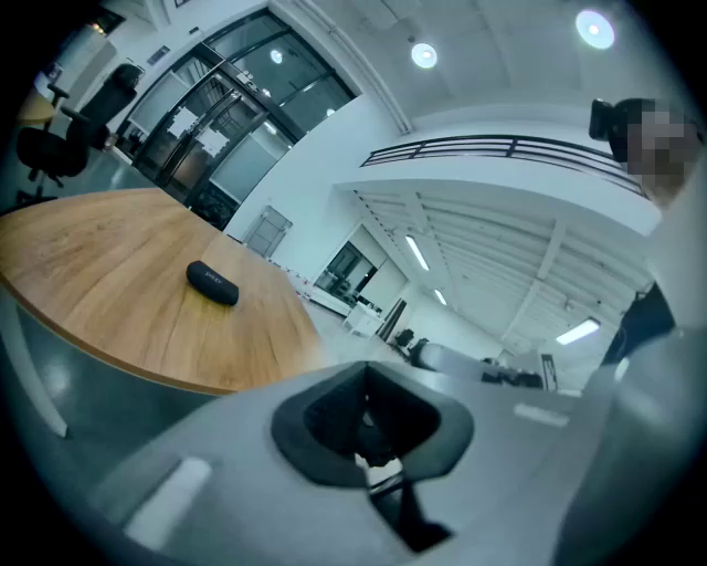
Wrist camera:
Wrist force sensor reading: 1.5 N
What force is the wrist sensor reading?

1.5 N

Which is farther away in this picture, the spot at pixel 293,177 or the spot at pixel 510,210?

the spot at pixel 293,177

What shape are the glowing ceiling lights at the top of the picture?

Round

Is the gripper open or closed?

I can't tell for sure from this view whether the gripper is open or closed.

What depth does the camera see the case @ 213,281 at?

approx. 35 centimetres

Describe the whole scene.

This is a wide, tilted fisheye view of a large white indoor space with a wooden table that has a dark case on it. Behind it are dark-framed glass doors, a black office chair, and an upper level with a black railing. Part of a grey device with a dark opening fills the bottom of the view, and a person with a blurred face is at the right edge.

